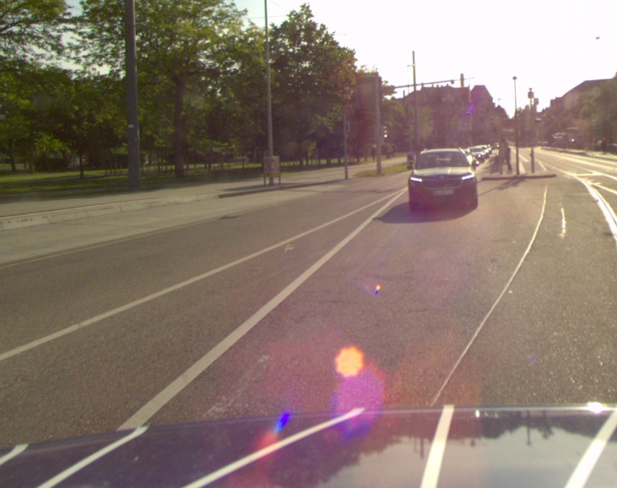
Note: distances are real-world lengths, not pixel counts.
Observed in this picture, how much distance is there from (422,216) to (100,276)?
680cm

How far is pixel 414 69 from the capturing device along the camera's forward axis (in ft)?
161

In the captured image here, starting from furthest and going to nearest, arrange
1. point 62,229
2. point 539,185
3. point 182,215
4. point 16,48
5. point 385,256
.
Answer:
point 16,48
point 539,185
point 182,215
point 62,229
point 385,256

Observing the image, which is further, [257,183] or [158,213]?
[257,183]

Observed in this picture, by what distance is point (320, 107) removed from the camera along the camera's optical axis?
35.3 metres

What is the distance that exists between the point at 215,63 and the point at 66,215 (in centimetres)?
1526

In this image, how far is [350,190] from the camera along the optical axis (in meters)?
22.0

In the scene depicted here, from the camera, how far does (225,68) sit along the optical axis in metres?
30.3

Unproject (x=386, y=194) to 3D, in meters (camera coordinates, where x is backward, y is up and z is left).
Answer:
(-19.37, 1.82, -3.01)

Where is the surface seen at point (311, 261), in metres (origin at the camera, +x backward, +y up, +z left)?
(-8.47, -0.25, -0.13)

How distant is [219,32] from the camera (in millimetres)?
31386

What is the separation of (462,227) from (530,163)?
22.4 m

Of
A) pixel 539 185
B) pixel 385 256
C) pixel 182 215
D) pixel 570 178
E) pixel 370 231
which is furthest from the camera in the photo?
pixel 570 178

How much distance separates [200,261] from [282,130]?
2674cm

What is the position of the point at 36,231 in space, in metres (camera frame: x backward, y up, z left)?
(-13.83, 0.44, 5.80)

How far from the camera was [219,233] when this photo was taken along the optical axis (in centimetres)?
1245

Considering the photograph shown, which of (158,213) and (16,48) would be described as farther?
(16,48)

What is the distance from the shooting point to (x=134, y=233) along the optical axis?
43.0ft

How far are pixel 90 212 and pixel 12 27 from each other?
1726cm

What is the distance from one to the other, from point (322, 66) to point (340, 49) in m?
3.07

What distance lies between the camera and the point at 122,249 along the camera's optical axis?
11241mm

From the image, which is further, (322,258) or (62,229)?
(62,229)

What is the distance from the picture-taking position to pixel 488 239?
844 centimetres
